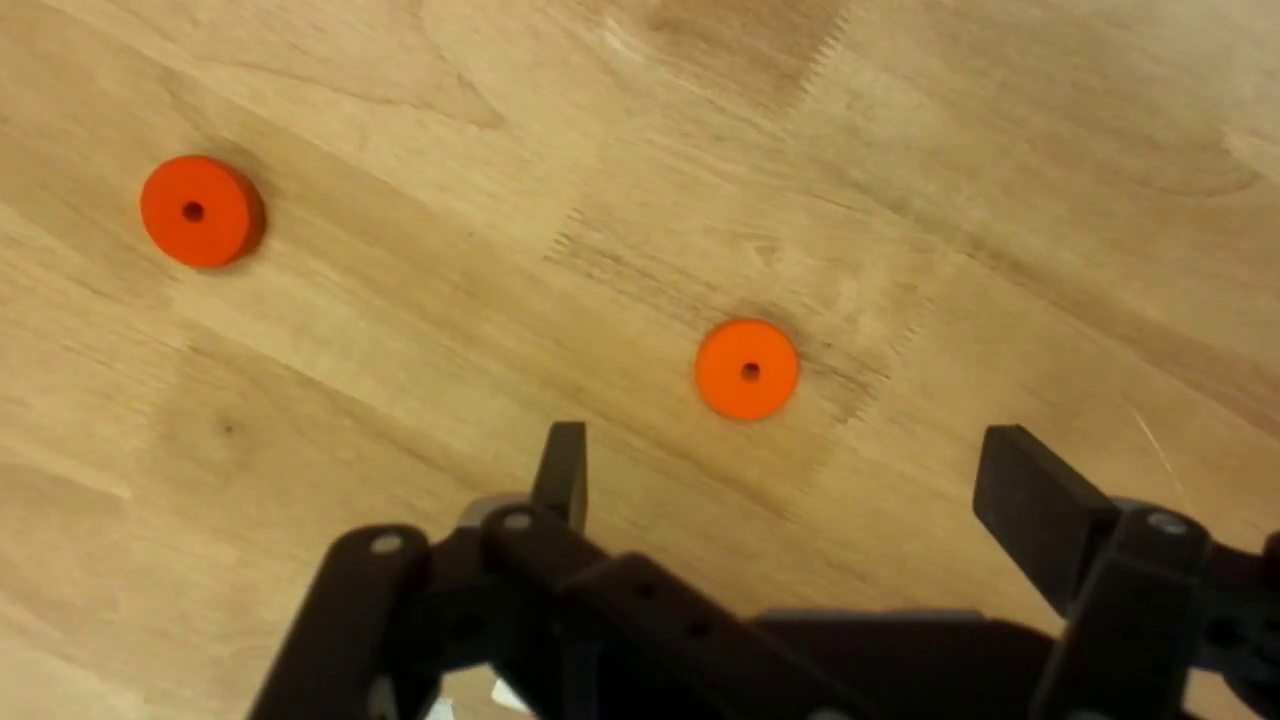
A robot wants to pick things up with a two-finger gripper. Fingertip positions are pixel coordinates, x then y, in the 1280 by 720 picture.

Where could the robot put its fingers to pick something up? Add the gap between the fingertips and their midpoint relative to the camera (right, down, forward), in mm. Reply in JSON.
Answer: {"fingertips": [[191, 123], [221, 293]], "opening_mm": 57, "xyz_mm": [-150, -53, 252]}

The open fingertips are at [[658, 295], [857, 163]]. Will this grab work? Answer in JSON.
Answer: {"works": false, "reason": "misses"}

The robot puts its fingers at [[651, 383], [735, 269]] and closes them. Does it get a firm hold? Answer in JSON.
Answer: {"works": false, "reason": "slips"}

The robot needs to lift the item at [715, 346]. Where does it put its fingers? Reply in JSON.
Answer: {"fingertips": [[681, 411], [808, 317]]}

